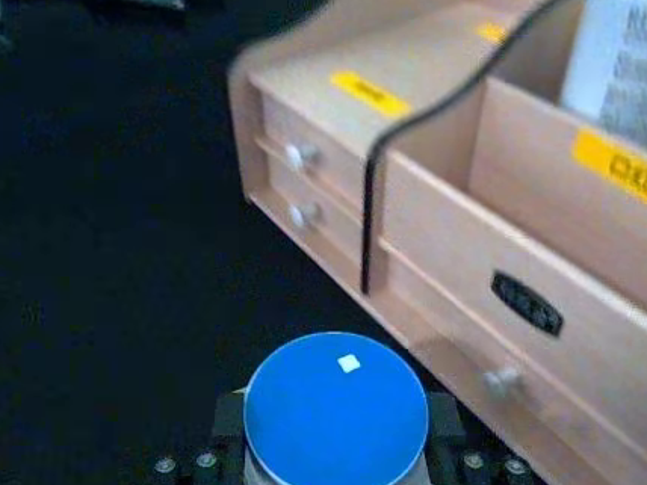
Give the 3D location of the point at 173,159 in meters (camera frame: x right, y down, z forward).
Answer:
(-0.103, -0.057, 0.403)

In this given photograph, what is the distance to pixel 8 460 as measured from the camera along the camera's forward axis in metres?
0.242

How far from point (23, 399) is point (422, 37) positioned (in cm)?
28.3

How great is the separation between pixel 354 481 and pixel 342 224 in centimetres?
17.7

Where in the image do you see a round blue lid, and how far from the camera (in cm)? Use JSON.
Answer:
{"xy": [337, 413], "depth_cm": 15.2}

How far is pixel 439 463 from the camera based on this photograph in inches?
5.64

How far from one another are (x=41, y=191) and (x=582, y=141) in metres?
0.317

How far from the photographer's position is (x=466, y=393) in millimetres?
257

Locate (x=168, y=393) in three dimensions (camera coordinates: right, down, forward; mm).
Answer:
(-69, 68, 266)

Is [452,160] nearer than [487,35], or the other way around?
[452,160]

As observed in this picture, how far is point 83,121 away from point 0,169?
7.3 centimetres

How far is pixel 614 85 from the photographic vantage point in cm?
22.1

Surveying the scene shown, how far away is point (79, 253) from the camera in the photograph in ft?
1.094

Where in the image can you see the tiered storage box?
(431, 169)

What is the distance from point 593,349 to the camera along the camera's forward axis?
0.638 feet

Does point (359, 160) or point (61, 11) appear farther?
point (61, 11)

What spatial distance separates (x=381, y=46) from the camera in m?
0.337

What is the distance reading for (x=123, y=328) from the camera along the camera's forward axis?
0.293 meters

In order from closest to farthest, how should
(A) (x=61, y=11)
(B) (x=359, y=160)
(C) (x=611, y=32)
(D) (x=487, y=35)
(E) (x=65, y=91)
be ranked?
(C) (x=611, y=32) < (B) (x=359, y=160) < (D) (x=487, y=35) < (E) (x=65, y=91) < (A) (x=61, y=11)
